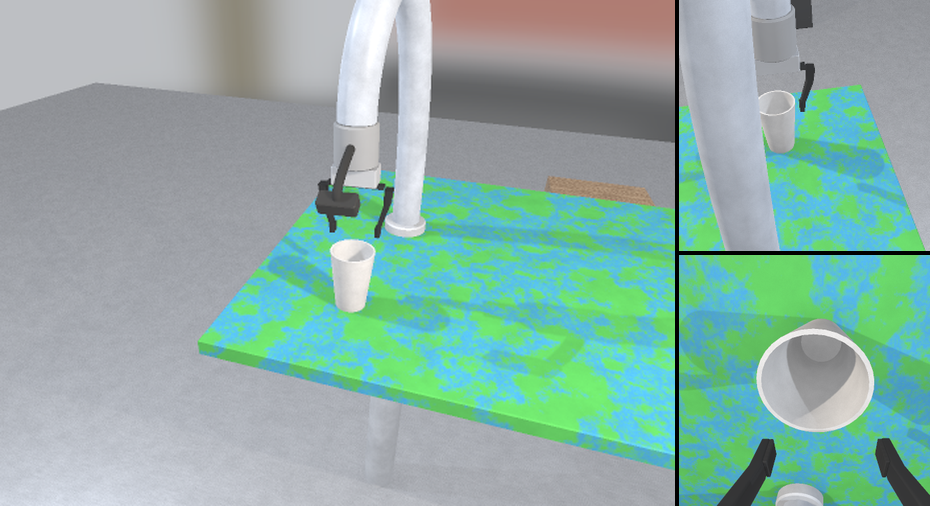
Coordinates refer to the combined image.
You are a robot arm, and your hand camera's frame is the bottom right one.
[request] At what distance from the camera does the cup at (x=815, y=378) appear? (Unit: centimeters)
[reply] 18.5 cm.
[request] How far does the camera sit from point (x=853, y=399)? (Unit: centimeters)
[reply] 13.0 cm.
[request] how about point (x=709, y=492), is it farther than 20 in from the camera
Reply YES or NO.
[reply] NO.
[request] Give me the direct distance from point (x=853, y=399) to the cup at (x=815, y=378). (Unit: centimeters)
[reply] 6.1 cm.
